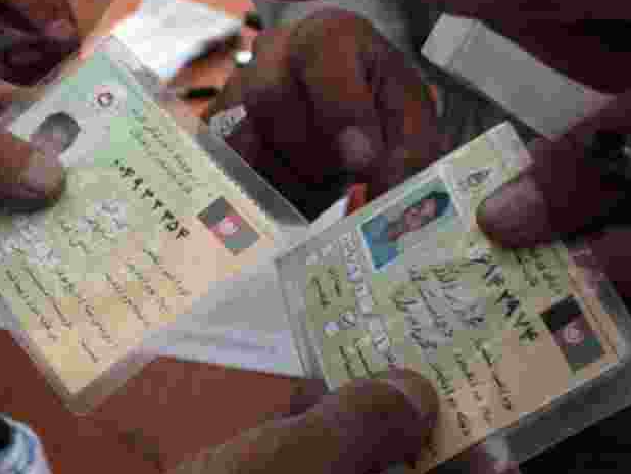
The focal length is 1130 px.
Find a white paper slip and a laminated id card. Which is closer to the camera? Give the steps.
White paper slip: at (173, 32), depth ≈ 72.7 cm
Laminated id card: at (465, 318), depth ≈ 41.7 cm
Comparison: 41.7 < 72.7
Closer to the camera: laminated id card
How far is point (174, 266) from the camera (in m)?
0.413
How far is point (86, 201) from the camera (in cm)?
42.7
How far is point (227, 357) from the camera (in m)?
0.546
